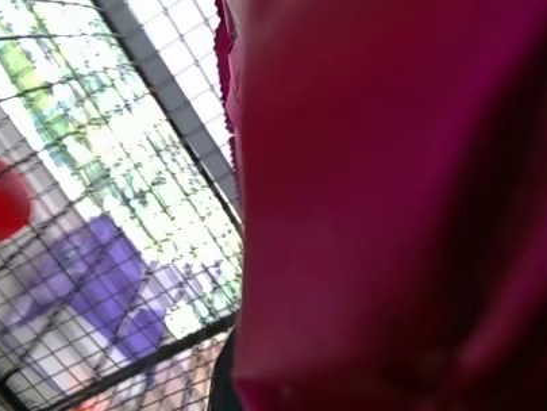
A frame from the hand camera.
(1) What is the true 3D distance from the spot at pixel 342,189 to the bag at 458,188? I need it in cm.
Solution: 1.1 cm
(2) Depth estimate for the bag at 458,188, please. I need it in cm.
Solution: 5.5 cm
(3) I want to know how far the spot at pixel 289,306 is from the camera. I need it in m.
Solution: 0.058 m
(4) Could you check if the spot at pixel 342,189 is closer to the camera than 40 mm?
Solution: nope
